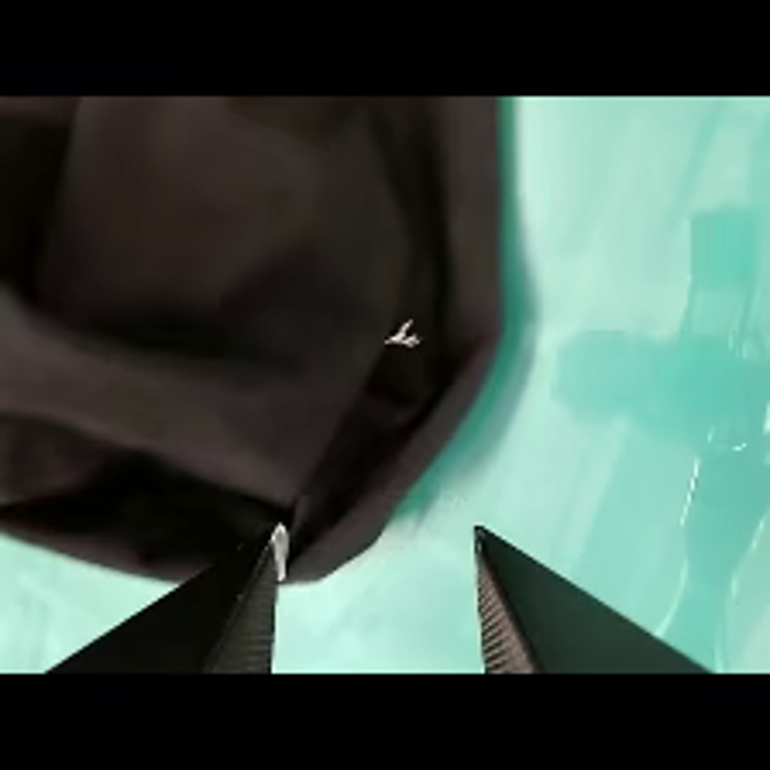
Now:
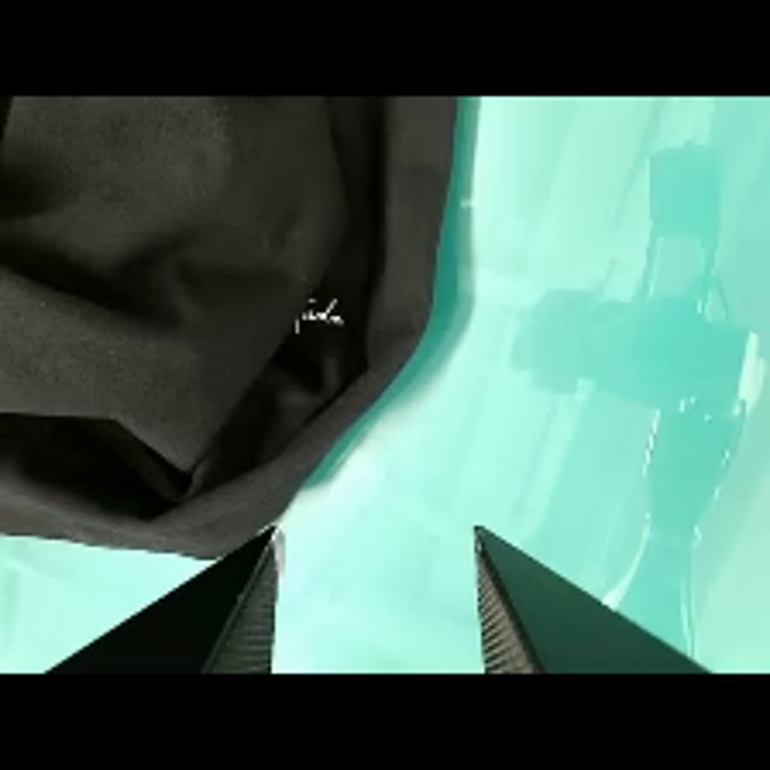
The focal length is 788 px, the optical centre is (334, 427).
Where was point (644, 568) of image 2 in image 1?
[679, 618]
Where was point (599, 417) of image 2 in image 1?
[636, 464]
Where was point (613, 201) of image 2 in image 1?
[654, 255]
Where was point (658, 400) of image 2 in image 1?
[695, 449]
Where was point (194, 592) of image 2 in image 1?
on the gripper
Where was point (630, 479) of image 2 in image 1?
[666, 527]
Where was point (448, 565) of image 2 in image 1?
hidden
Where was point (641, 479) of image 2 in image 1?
[677, 527]
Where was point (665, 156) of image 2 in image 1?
[705, 215]
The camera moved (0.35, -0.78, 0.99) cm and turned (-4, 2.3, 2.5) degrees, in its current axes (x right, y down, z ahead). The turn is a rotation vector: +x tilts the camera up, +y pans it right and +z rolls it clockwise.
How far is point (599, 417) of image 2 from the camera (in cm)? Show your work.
Match in image 1: (636, 464)
Lens distortion: small
Corrected for the turn = (636, 464) rotated by (4, -2.3, -2.5) degrees = (600, 396)
Parallax in y = 396 - 417 = -21 px
Pixels from centre = 396 - 427 = -31 px
Depth = (focal length · move down - pixels from centre · move ahead) / parallax = (788 · (-0.78) - (-31) · 0.99) / (-21) = (-614.64 - (-30.69)) / (-21) = -583.95 / (-21) = 27.8 cm
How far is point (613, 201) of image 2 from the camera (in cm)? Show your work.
Match in image 1: (654, 255)
Lens distortion: small
Corrected for the turn = (654, 255) rotated by (4, -2.3, -2.5) degrees = (614, 186)
Parallax in y = 186 - 201 = -15 px
Pixels from centre = 186 - 427 = -241 px
Depth = (focal length · move down - pixels from centre · move ahead) / parallax = (788 · (-0.78) - (-241) · 0.99) / (-15) = (-614.64 - (-238.59)) / (-15) = -376.05 / (-15) = 25.1 cm
